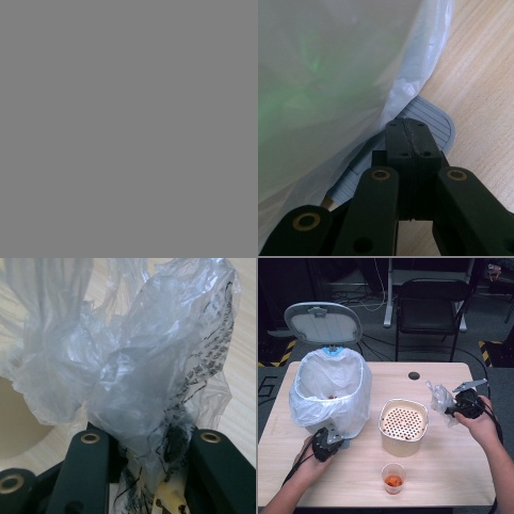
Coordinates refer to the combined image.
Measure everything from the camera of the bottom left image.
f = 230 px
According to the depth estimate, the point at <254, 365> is 26.4 centimetres from the camera.
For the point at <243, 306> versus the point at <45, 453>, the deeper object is the point at <243, 306>.
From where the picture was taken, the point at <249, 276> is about 32.0 centimetres away.
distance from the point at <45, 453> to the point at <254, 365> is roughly 24.0 centimetres
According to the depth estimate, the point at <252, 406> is 24.4 centimetres from the camera.
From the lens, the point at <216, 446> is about 7.0 centimetres away.
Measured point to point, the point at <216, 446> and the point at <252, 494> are 1.9 centimetres apart.
